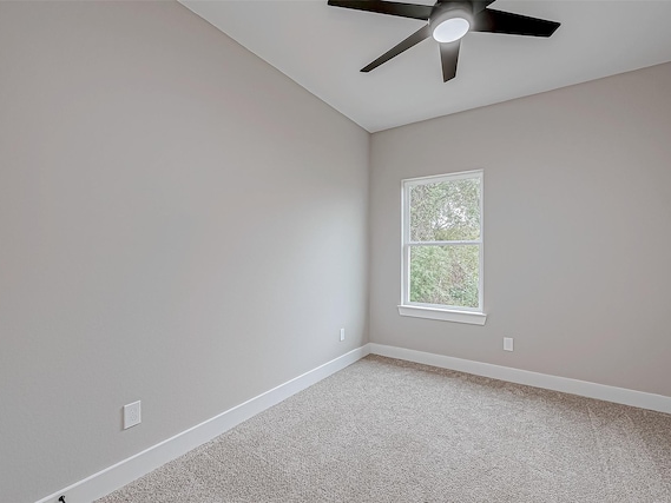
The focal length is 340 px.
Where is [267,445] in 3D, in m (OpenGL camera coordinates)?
(-0.42, -1.19, -2.08)

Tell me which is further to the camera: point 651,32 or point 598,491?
point 651,32

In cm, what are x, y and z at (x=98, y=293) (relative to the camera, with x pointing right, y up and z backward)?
(-114, -20, -161)

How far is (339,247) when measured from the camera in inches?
136

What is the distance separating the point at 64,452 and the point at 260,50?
261 centimetres

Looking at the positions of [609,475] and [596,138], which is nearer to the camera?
[609,475]

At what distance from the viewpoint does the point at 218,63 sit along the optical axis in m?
2.21

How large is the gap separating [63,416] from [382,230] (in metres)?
3.19

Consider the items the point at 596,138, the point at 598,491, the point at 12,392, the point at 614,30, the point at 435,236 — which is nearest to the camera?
the point at 12,392

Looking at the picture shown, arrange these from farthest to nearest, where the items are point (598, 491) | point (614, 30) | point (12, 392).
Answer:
point (614, 30)
point (598, 491)
point (12, 392)

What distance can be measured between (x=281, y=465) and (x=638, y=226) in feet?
10.1

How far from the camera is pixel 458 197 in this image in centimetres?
360

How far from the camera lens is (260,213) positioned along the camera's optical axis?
8.25 feet

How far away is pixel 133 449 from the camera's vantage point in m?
1.75

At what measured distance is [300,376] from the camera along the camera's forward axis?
9.56ft

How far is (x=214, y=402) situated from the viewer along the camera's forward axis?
7.17 feet

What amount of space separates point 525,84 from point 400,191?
4.78 feet

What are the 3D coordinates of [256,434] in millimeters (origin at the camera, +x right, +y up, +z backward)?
(-516, -1186, -2207)

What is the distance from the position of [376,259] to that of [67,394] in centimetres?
306

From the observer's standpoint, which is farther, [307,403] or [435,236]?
[435,236]

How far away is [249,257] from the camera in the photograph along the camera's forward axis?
243 centimetres

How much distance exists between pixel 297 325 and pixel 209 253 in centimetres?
108

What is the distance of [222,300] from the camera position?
2237 millimetres
